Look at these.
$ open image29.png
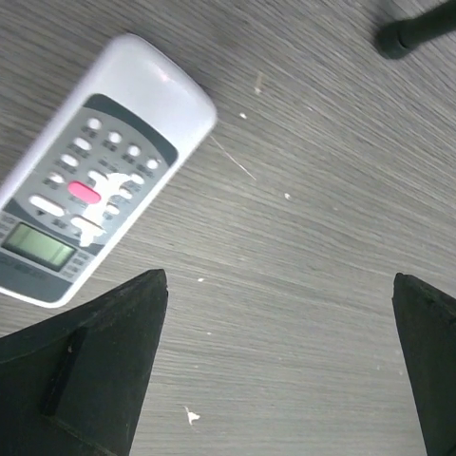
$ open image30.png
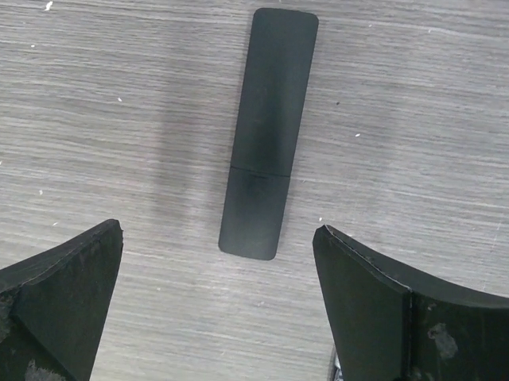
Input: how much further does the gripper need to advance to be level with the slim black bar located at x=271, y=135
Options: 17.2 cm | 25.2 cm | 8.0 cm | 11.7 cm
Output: 8.0 cm
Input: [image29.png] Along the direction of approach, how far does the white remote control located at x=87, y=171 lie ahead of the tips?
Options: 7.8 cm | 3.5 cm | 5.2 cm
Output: 5.2 cm
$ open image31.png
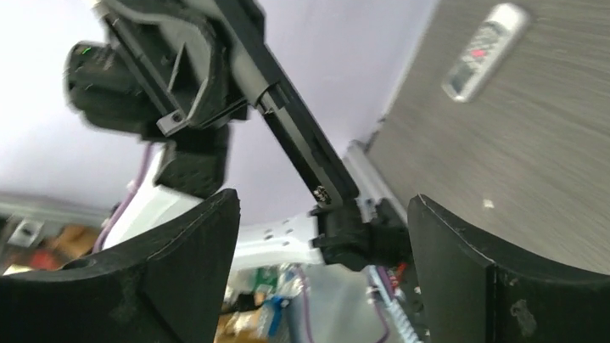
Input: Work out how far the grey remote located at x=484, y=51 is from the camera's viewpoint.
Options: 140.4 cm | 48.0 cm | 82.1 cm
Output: 48.0 cm
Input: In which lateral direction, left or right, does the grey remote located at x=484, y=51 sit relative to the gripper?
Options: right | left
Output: right
